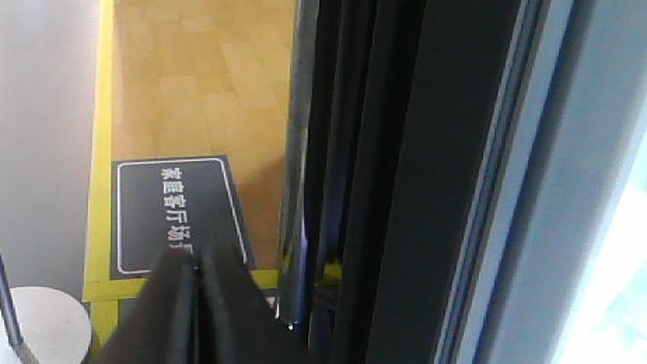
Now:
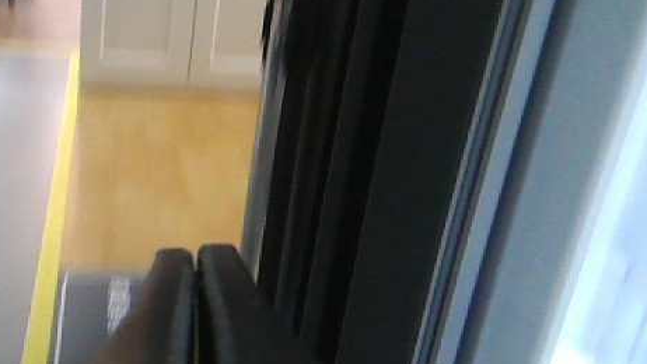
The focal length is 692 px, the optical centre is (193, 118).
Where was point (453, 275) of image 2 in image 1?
[515, 113]
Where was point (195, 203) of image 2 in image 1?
[240, 92]
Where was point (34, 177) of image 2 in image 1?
[78, 79]
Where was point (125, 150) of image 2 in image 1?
[165, 45]
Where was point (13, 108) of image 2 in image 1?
[50, 13]
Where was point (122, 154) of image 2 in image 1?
[163, 50]
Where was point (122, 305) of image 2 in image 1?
[176, 195]
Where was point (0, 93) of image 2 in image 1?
out of view
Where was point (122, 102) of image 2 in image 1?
out of view
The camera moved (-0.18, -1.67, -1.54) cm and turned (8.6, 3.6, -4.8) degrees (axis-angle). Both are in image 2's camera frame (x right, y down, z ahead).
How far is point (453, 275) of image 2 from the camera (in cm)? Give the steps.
In image 1: (515, 113)
Lens distortion: small
Corrected for the turn = (515, 113) rotated by (-8.6, -3.6, 4.8) degrees = (462, 241)
Parallax in y = 241 - 275 = -34 px
Pixels from centre = 241 - 118 = 123 px
Depth = (focal length · move down - pixels from centre · move ahead) / parallax = (692 · (-1.67) - 123 · (-1.54)) / (-34) = (-1155.64 - (-189.42)) / (-34) = -966.22 / (-34) = 28.4 cm
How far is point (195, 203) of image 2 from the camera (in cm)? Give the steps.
In image 1: (240, 92)
Lens distortion: small
Corrected for the turn = (240, 92) rotated by (-8.6, -3.6, 4.8) degrees = (194, 198)
Parallax in y = 198 - 203 = -5 px, too small to triangulate
Estimated depth ≈ 219.9 cm
